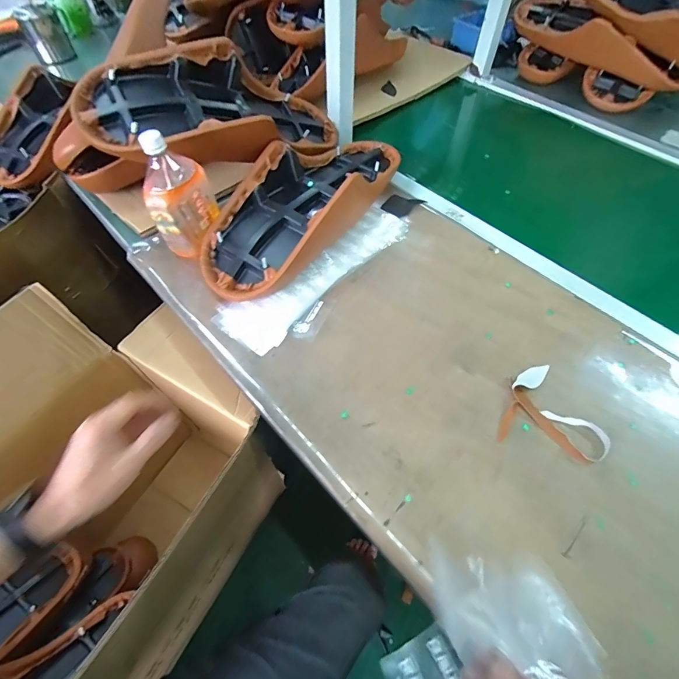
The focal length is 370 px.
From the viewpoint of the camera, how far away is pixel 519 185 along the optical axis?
1265 millimetres

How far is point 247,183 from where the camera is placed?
0.635 meters

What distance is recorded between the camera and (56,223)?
936 mm

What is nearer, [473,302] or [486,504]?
[486,504]

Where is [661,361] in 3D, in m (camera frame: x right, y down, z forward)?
(0.475, 0.033, 0.544)

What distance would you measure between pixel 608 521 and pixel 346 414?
32.9cm

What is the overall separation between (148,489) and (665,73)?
173.3 centimetres

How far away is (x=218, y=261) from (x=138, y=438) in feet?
1.130

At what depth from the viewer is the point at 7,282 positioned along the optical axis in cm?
91.1

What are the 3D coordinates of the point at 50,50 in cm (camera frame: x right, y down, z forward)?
(-84.4, -84.4, 107.4)

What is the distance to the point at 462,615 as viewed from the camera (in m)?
0.324

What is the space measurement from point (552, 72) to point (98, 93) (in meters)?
1.103

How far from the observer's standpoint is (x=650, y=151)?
0.900 metres

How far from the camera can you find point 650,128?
911 millimetres

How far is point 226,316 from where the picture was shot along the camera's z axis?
593 millimetres

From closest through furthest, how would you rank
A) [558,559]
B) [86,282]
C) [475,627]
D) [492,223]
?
[475,627], [558,559], [86,282], [492,223]

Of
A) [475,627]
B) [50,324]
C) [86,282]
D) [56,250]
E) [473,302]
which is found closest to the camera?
[475,627]

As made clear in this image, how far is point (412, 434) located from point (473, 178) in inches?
44.07

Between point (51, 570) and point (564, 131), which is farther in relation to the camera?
point (564, 131)

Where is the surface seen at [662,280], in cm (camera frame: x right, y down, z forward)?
(96.8, -17.6, 110.2)

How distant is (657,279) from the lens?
1.111 m

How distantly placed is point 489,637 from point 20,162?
1.088 metres
